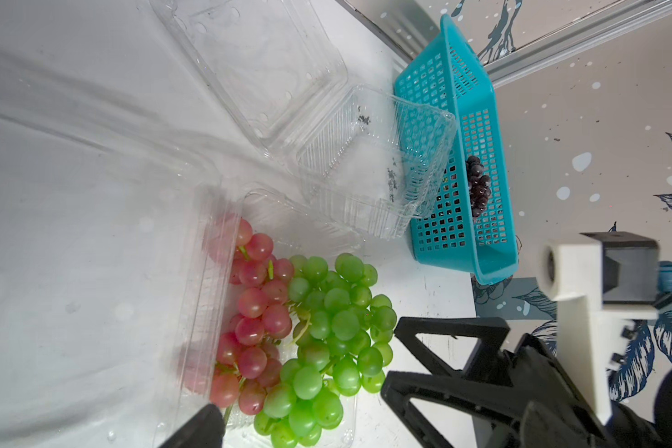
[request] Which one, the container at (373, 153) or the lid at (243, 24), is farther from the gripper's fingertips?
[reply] The container
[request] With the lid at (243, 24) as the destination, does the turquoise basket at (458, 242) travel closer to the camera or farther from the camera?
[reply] Closer
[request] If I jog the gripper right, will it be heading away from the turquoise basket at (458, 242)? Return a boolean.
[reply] False
